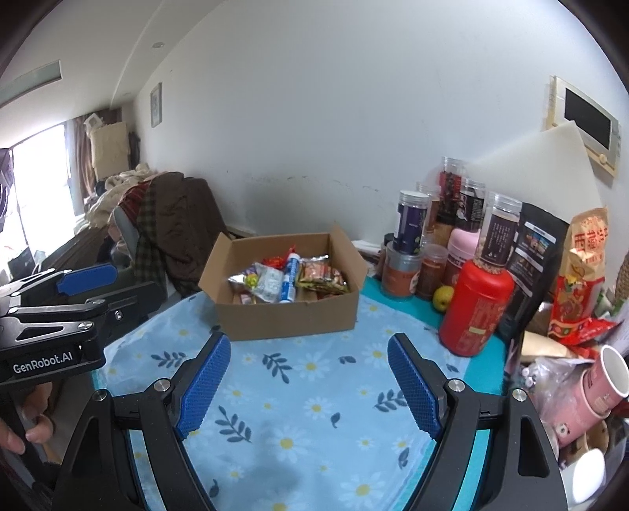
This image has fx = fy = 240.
Q: Work out how far pixel <171, 368> is from the camera's viewpoint. Use m.
A: That's 0.324 m.
Q: please estimate depth for pixel <322, 129>
Use m.
A: 0.674 m from the camera.
Q: ok so pixel <280, 238> and pixel <377, 362>, which one is further away from the camera in this shot
A: I think pixel <280, 238>.
